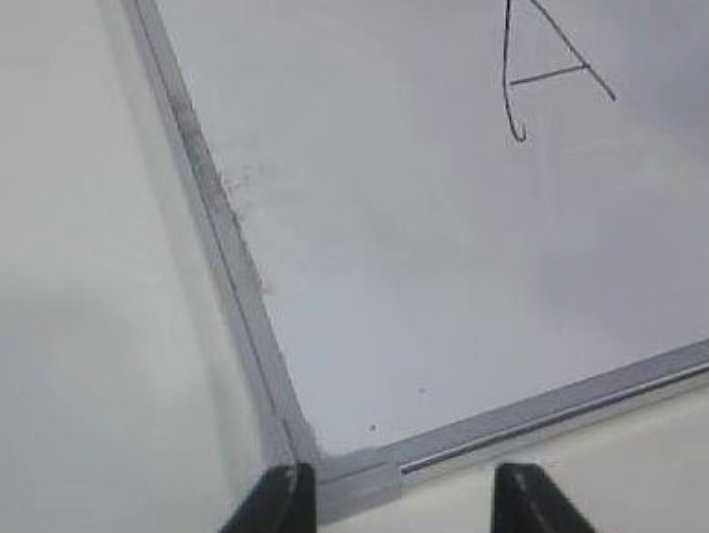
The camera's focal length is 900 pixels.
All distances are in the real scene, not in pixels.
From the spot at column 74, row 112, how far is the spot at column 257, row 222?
Estimated: 14.3 cm.

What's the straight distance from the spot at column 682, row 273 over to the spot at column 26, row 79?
approx 38.0 cm

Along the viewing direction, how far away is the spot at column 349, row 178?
Its depth is about 46.6 cm.

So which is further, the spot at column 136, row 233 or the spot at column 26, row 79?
It would be the spot at column 26, row 79.

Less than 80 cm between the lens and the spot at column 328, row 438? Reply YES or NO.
YES

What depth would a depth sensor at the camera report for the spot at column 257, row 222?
Roughly 45.0 cm.

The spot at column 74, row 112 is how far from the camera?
51.7 cm or so.

